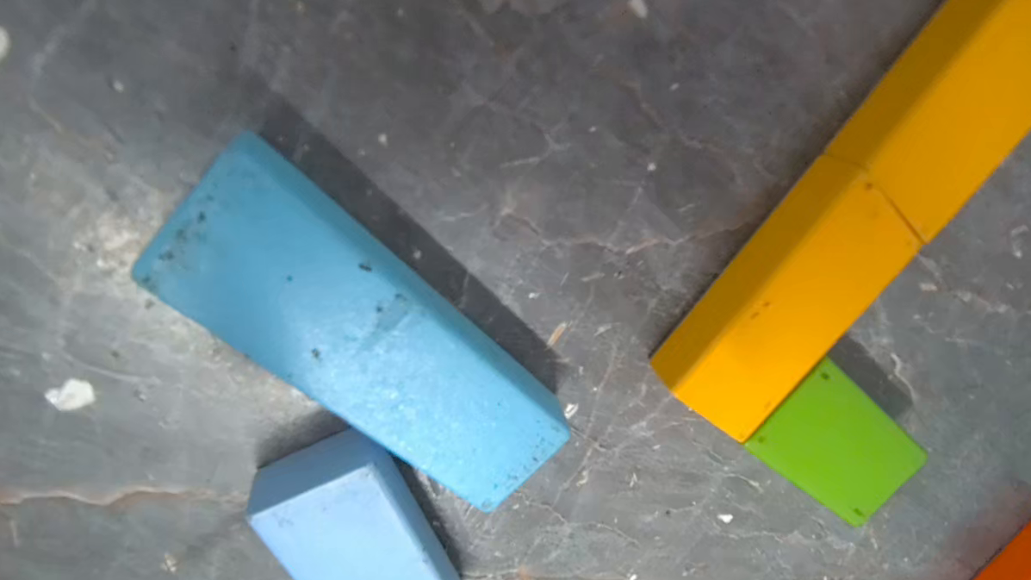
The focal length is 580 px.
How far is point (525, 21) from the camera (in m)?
0.105
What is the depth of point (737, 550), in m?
0.189
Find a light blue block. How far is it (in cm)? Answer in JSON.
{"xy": [260, 259], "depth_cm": 9.9}
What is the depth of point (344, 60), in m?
0.101
